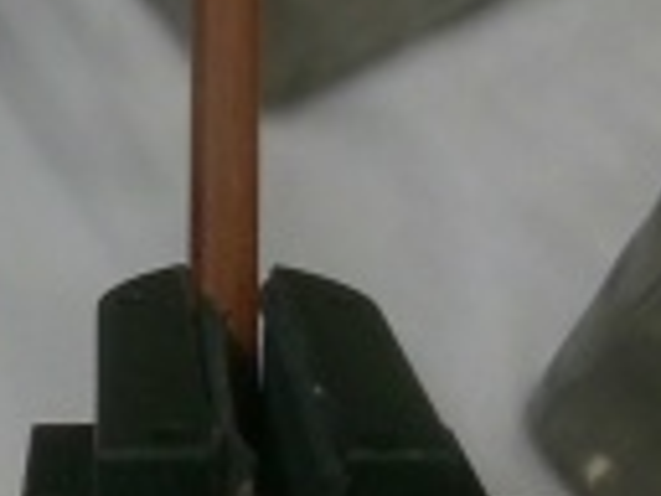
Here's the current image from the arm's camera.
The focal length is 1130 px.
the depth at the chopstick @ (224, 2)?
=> 9.9 centimetres
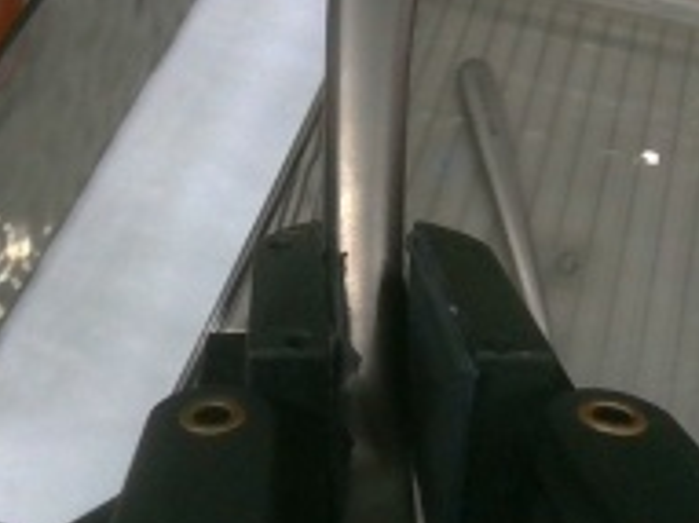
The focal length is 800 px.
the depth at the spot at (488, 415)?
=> 7.5 centimetres
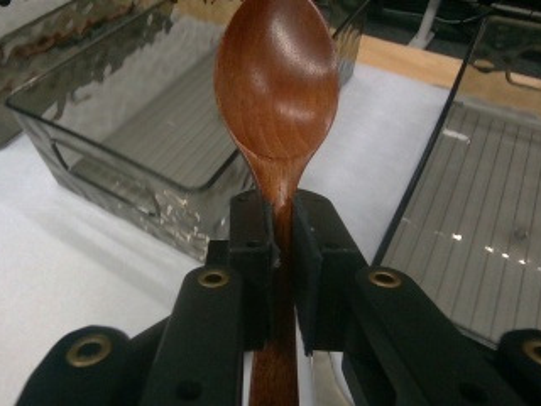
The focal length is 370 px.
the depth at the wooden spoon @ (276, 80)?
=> 9.8 centimetres
